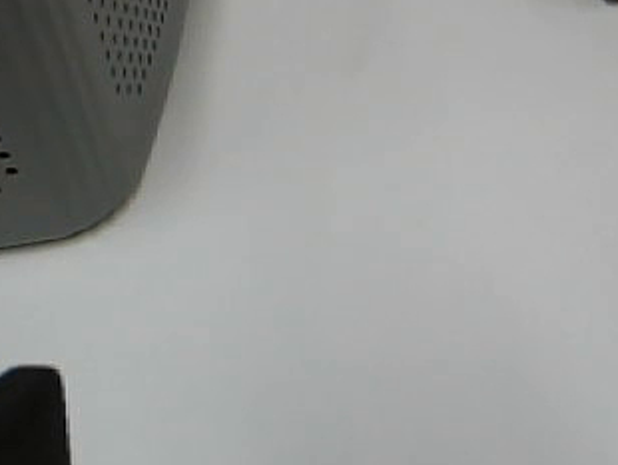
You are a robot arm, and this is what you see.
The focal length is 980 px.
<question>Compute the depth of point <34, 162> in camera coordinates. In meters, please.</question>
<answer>Somewhere near 0.417 meters.</answer>
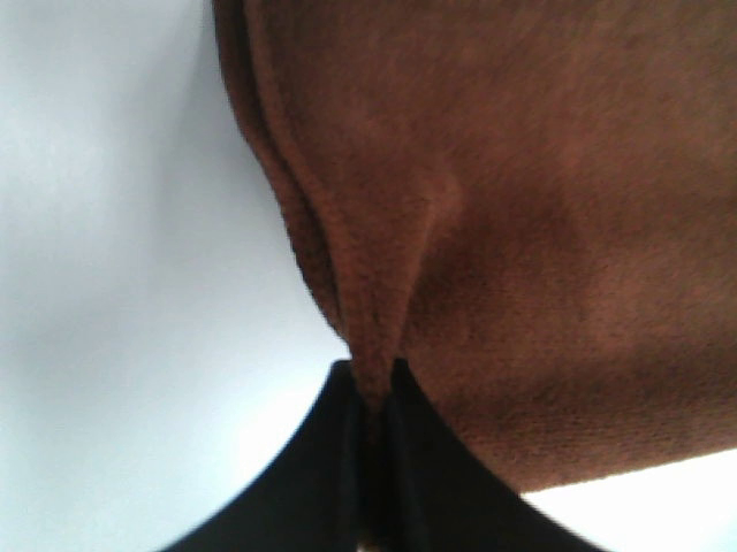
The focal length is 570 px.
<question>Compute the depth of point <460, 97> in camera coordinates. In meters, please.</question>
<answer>Somewhere near 0.159 meters.</answer>
